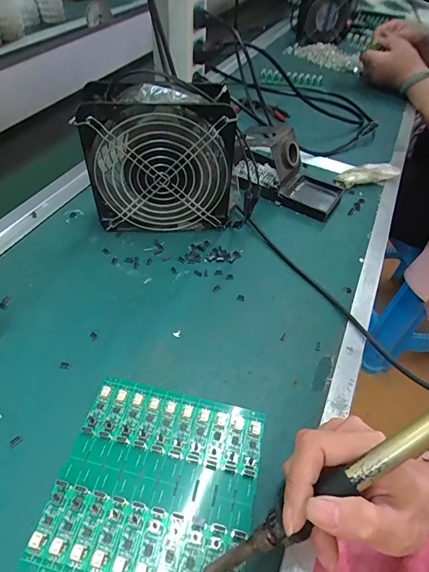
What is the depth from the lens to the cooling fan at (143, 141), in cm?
39.9
